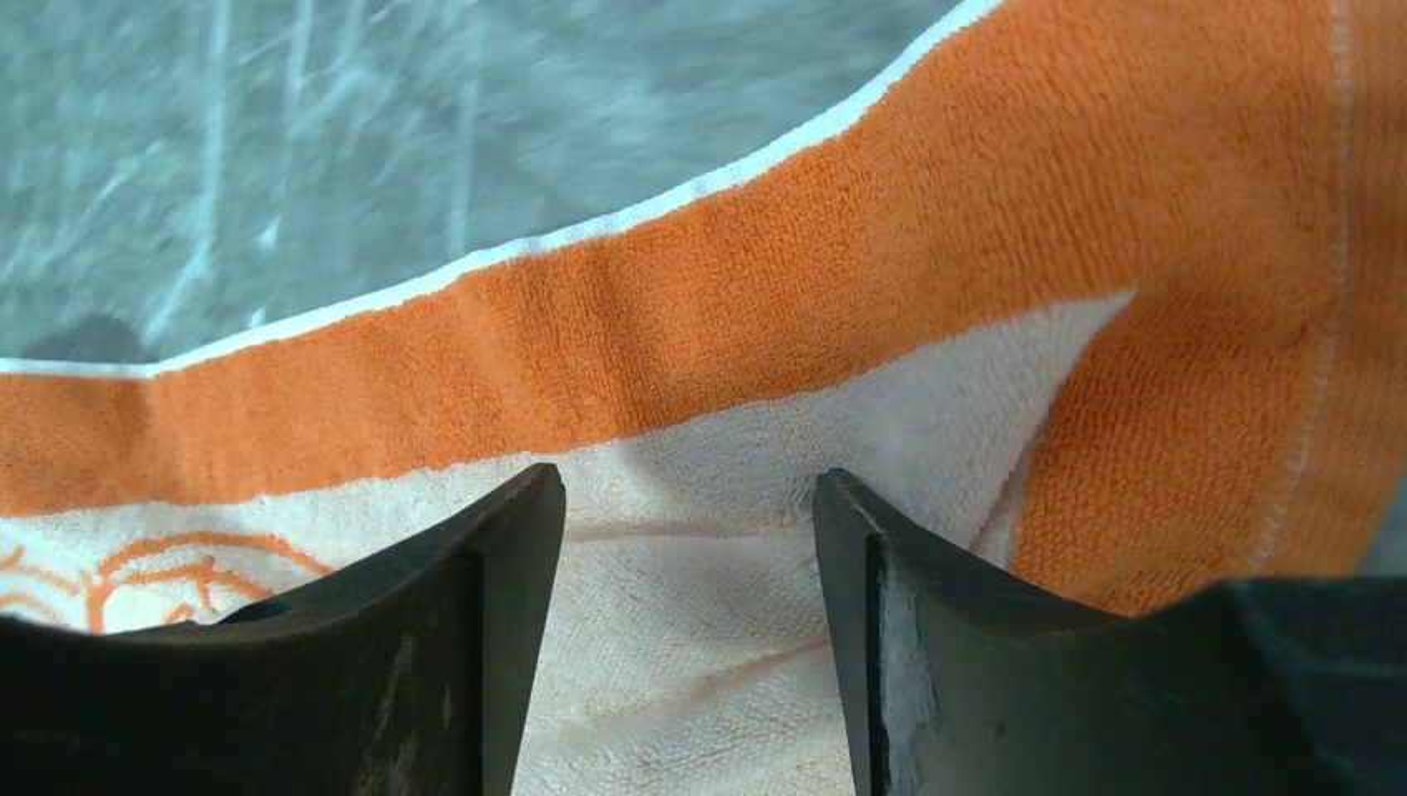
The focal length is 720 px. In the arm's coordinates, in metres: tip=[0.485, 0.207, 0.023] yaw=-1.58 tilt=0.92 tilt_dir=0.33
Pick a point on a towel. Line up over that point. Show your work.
Towel: at (1027, 294)
Spot straight below the gripper: (705, 480)
Offset right in the image ≈ 0.065 m
Offset up in the image ≈ 0.037 m
Image right, in the arm's axes = (cos(yaw), sin(yaw)) = (cos(-1.58), sin(-1.58)) = (-0.009, -1.000)
Image up, in the arm's axes = (-sin(yaw), cos(yaw)) = (1.000, -0.009)
Move = offset right * image right + offset up * image up = 0.065 * (-0.009, -1.000) + 0.037 * (1.000, -0.009) = (0.036, -0.065) m
Target = tip + move = (0.485, 0.207) + (0.036, -0.065) = (0.521, 0.142) m
Length of the move = sqrt(0.036^2 + (-0.065)^2) = 0.074 m
Lined up before moving (within 0.02 m)? 0.074 >= 0.02, so no
